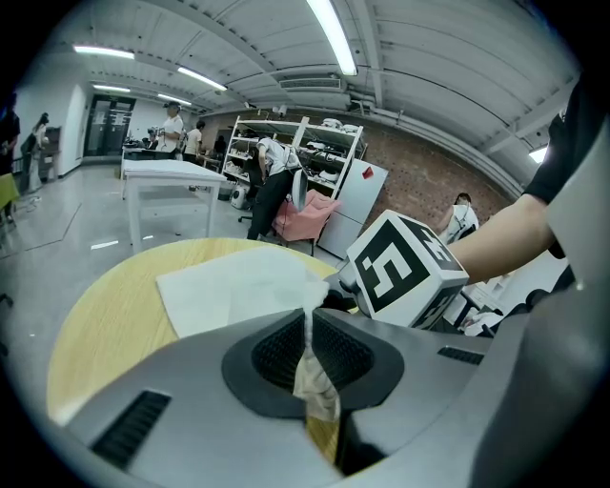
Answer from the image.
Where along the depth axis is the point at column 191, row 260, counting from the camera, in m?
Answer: 0.267
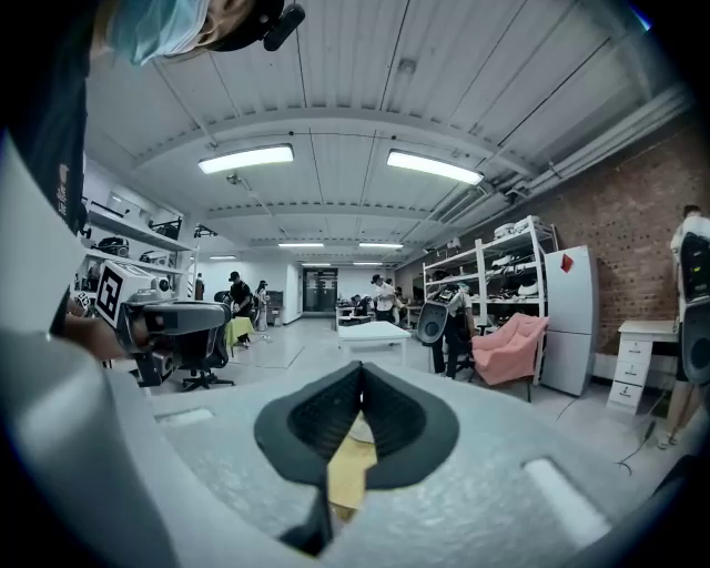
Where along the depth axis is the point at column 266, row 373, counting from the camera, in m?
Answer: 2.172
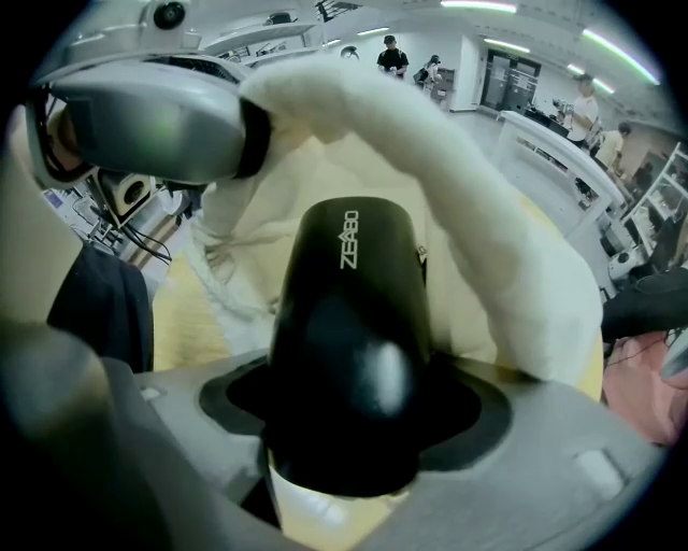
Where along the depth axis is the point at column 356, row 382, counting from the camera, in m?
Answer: 0.080
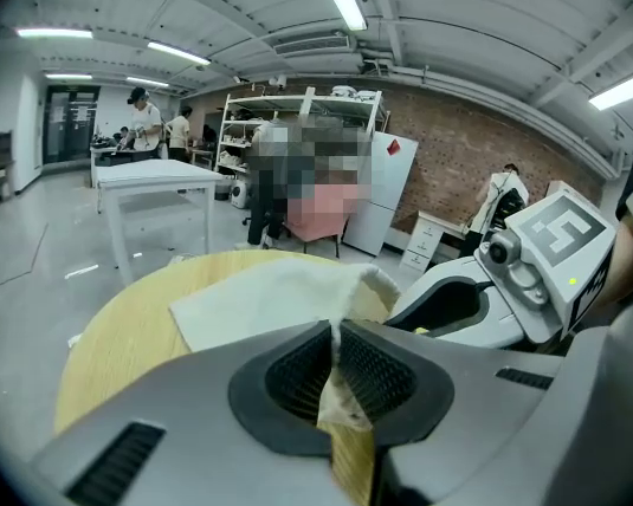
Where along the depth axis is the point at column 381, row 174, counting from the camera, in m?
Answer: 1.988
